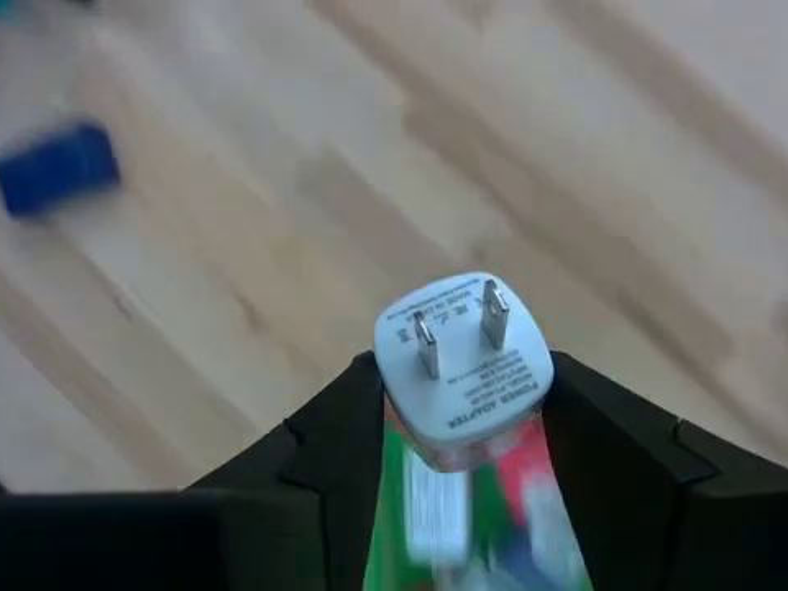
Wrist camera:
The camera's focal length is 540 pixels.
Does the small white plug measure wider than 2.6 inches across? Reply YES or NO. NO
